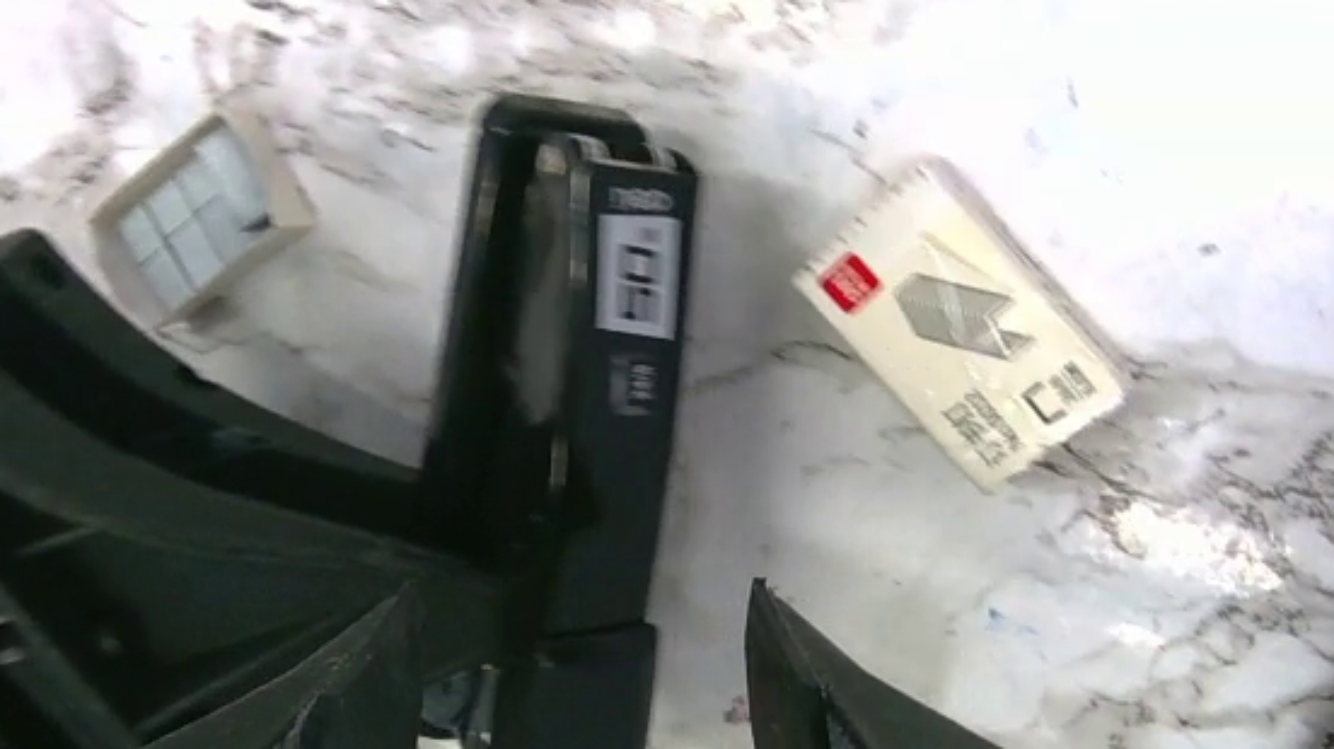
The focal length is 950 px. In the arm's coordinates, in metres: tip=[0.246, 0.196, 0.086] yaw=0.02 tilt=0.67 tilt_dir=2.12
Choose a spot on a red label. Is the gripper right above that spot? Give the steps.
Red label: pixel (851, 283)
Going straight down, the gripper lands at: (636, 564)
Error right in the image ~ 0.031 m
Error up in the image ~ 0.046 m
Image right, in the arm's axes = (cos(yaw), sin(yaw)) = (cos(0.02), sin(0.02)) = (1.000, 0.020)
Image up, in the arm's axes = (-sin(yaw), cos(yaw)) = (-0.020, 1.000)
Move = error right * image right + error up * image up = 0.031 * (1.000, 0.020) + 0.046 * (-0.020, 1.000) = (0.030, 0.047) m
Target = tip + move = (0.246, 0.196) + (0.030, 0.047) = (0.276, 0.243) m
Distance to move = sqrt(0.030**2 + 0.047**2) = 0.056 m
Lined up (within 0.02 m)? 0.056 >= 0.02, so no
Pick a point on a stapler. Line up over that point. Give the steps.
Stapler: pixel (590, 392)
Going straight down, the gripper lands at: (636, 564)
Error right in the image ~ -0.005 m
Error up in the image ~ 0.031 m
Image right, in the arm's axes = (cos(yaw), sin(yaw)) = (cos(0.02), sin(0.02)) = (1.000, 0.020)
Image up, in the arm's axes = (-sin(yaw), cos(yaw)) = (-0.020, 1.000)
Move = error right * image right + error up * image up = -0.005 * (1.000, 0.020) + 0.031 * (-0.020, 1.000) = (-0.006, 0.031) m
Target = tip + move = (0.246, 0.196) + (-0.006, 0.031) = (0.240, 0.227) m
Distance to move = sqrt((-0.006)**2 + 0.031**2) = 0.032 m
Lined up before moving (within 0.02 m)? 0.032 >= 0.02, so no
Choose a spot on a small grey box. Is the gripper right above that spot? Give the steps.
Small grey box: pixel (204, 211)
Going straight down, the gripper lands at: (636, 564)
Error right in the image ~ -0.126 m
Error up in the image ~ 0.061 m
Image right, in the arm's axes = (cos(yaw), sin(yaw)) = (cos(0.02), sin(0.02)) = (1.000, 0.020)
Image up, in the arm's axes = (-sin(yaw), cos(yaw)) = (-0.020, 1.000)
Move = error right * image right + error up * image up = -0.126 * (1.000, 0.020) + 0.061 * (-0.020, 1.000) = (-0.127, 0.058) m
Target = tip + move = (0.246, 0.196) + (-0.127, 0.058) = (0.119, 0.254) m
Distance to move = sqrt((-0.127)**2 + 0.058**2) = 0.140 m
Lined up (within 0.02 m)? 0.140 >= 0.02, so no
